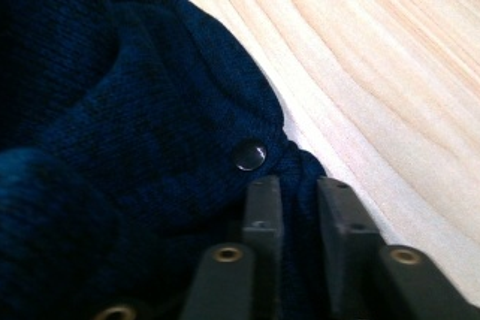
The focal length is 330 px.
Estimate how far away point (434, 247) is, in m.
0.111
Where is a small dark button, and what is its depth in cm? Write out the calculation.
Pixel: (250, 151)
Edges: (232, 154), (265, 154)
Apparent size = 265 - 232 = 33 px
True size ≈ 1.1 cm
Distance = focal length · true size / apparent size = 330 · 1.1 / 33 = 11.0 cm
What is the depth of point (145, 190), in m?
0.093
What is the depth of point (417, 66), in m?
0.136
